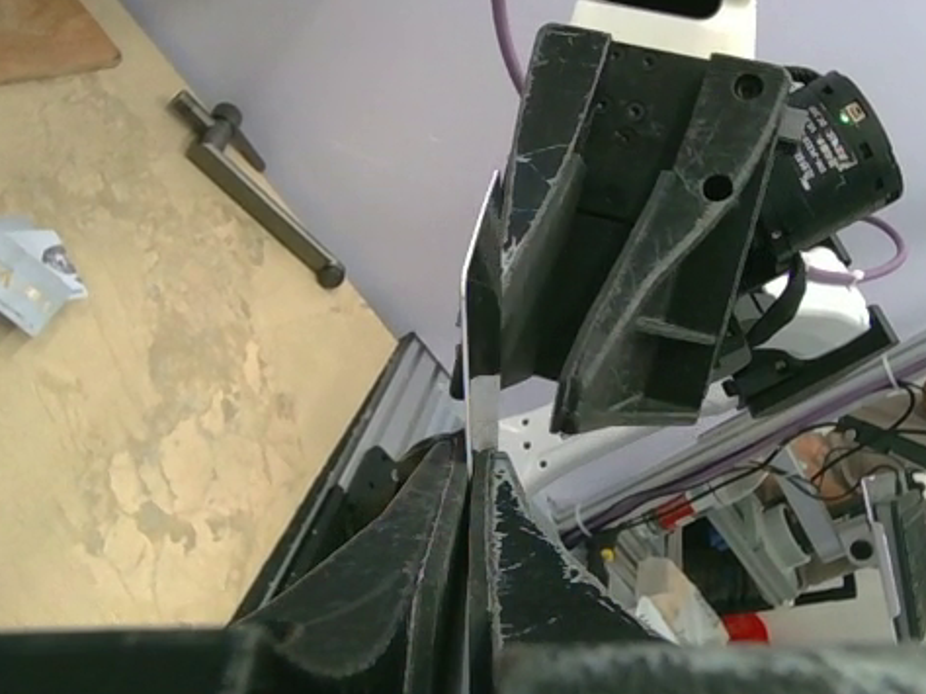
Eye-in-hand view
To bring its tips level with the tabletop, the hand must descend 393 mm.
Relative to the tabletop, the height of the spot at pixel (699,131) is 446 mm.
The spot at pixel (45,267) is 24 mm above the tabletop.
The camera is 466 mm above the tabletop.
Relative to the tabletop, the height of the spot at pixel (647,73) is 441 mm.
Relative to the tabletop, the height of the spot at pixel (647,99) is 437 mm.
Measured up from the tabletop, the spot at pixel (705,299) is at 424 mm.
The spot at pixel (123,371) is 0 mm above the tabletop.
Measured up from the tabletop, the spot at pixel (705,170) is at 443 mm.
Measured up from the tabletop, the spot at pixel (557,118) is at 416 mm.
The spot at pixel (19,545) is 0 mm above the tabletop.
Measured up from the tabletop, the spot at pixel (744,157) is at 452 mm.
